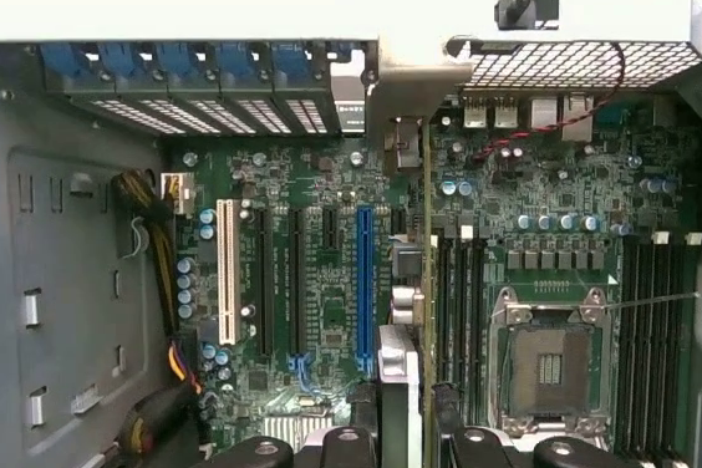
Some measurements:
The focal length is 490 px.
<question>Before I do anything, I need to know how wide the square processor socket is.
(a) 5 cm
(b) 14 cm
(c) 8 cm</question>
<answer>(a) 5 cm</answer>
